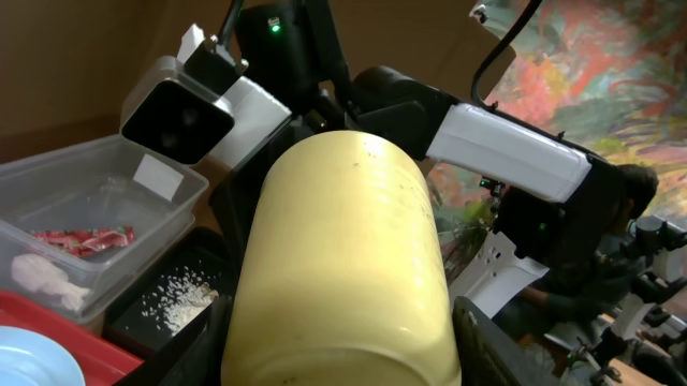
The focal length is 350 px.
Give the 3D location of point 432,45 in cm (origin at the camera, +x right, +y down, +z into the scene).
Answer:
(20.9, -35.4, 82.6)

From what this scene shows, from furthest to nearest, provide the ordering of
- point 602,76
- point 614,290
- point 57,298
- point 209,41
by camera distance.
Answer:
1. point 602,76
2. point 614,290
3. point 57,298
4. point 209,41

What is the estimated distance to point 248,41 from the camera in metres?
0.227

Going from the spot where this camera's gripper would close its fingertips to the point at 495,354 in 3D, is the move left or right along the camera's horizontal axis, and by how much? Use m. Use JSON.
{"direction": "right", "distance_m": 0.031}

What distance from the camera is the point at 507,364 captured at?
2.50 inches

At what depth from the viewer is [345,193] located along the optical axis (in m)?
0.096

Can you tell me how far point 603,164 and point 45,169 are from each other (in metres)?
0.672

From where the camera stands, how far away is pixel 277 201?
10.3cm

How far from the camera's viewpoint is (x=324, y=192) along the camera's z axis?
9.7cm

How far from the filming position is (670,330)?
74.30 inches

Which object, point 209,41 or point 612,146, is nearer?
point 209,41

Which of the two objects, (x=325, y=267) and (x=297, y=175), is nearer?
(x=325, y=267)

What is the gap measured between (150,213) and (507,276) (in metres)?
0.594

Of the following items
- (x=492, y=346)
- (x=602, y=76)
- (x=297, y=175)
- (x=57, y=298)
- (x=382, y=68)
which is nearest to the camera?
(x=492, y=346)

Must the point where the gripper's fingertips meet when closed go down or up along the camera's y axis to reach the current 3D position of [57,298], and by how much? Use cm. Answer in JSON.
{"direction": "down", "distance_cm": 8.5}

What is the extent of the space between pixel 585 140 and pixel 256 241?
2.541 metres

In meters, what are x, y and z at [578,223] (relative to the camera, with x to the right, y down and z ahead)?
(0.238, 0.030, 0.351)

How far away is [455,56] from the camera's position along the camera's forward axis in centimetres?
84.7

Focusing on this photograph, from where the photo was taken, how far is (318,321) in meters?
0.072

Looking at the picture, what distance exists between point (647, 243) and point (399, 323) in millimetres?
1299

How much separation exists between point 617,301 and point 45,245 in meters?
1.645

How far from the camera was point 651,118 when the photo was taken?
2.026m

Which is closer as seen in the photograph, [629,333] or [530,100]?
[629,333]

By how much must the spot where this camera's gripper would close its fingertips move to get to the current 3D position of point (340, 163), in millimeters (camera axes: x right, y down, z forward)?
(0, -43, 10)

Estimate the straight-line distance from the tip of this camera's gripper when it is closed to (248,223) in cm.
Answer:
9.7

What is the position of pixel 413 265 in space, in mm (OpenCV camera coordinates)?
(17, 18, 87)

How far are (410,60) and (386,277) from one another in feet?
2.753
